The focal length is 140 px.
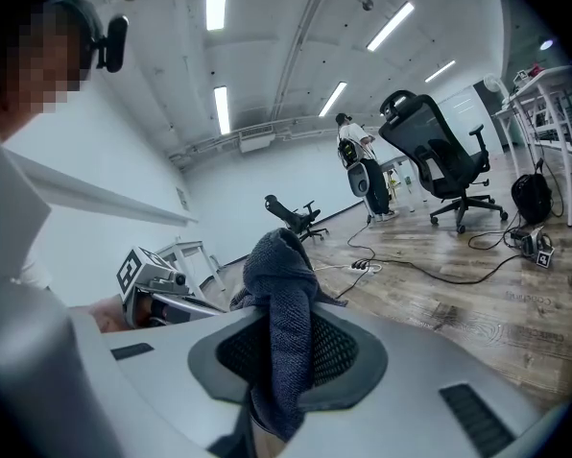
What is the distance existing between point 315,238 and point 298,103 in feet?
11.33

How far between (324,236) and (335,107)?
390.3 centimetres

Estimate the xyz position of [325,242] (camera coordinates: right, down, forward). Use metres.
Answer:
(0.598, 0.202, 2.136)

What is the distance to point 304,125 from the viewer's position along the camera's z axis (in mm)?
3815

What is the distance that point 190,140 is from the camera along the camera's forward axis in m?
2.77

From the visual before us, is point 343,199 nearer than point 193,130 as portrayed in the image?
No

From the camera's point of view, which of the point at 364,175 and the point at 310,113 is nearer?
the point at 364,175

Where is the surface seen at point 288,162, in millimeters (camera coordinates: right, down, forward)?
(65, -1925, 4022)

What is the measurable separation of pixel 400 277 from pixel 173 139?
4246 millimetres

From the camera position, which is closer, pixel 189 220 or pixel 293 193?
pixel 189 220

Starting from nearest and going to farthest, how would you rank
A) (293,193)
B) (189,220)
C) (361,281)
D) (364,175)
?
(361,281) → (364,175) → (189,220) → (293,193)

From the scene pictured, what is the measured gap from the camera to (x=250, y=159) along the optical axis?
3.81 meters

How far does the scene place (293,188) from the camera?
405.0 centimetres

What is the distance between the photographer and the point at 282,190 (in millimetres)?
3990

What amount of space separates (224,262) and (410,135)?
13.786 ft

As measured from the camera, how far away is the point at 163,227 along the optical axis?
6.845 ft

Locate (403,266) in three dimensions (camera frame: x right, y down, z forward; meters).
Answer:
(0.742, 0.234, 0.753)

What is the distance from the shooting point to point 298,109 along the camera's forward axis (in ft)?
10.86

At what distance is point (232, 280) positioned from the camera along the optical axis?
2.24m

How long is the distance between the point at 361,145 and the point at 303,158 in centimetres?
269.8

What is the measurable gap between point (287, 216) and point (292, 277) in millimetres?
2343

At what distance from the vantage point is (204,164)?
11.686 ft

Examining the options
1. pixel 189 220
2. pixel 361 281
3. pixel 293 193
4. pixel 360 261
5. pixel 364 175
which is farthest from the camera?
pixel 293 193
